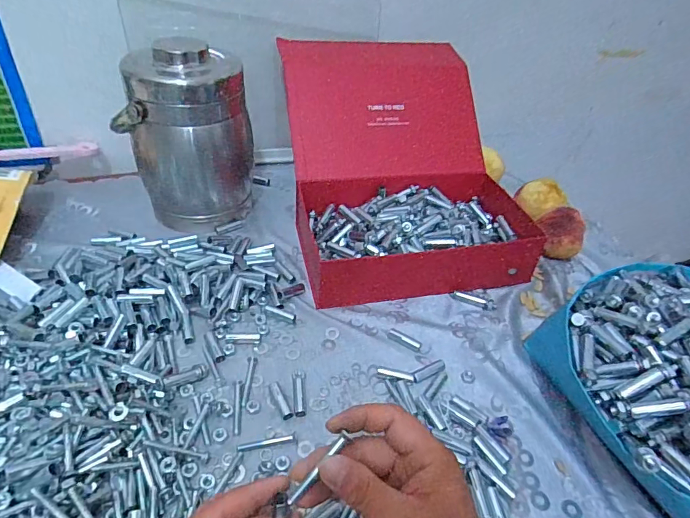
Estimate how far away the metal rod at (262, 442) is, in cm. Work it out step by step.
Edge pixels: (236, 449), (295, 437)
Physical size ≈ 5.6 cm
Size in the image = √((295 - 236)² + (449 - 437)²) = 60 px
Focal length ≈ 440 px
Depth = focal length · physical size / size in the image = 440 · 5.6 / 60 = 41.1 cm
